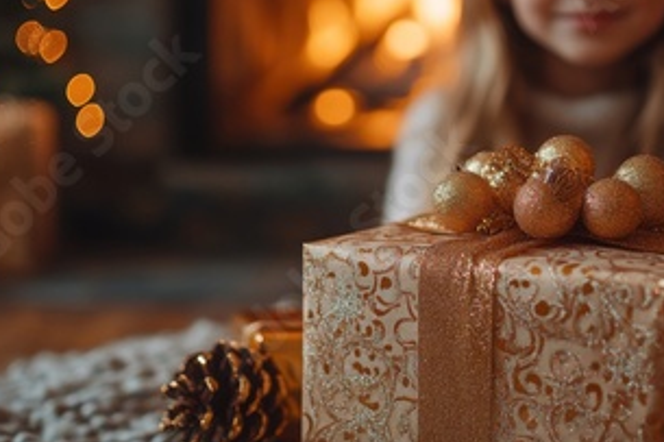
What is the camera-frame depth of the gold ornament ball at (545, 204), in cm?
79.9
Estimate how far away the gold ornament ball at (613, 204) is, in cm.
79.1
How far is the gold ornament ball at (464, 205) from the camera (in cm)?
85.1
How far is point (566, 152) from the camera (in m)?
0.862
